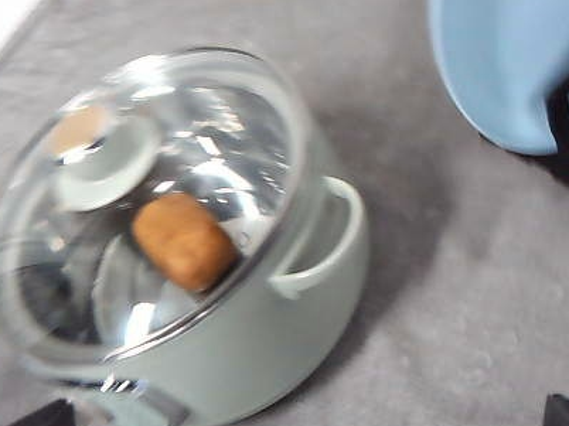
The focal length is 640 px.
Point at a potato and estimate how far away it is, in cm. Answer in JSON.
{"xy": [184, 239], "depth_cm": 42.7}
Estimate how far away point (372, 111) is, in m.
0.557
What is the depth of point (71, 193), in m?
0.377
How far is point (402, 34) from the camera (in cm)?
59.3
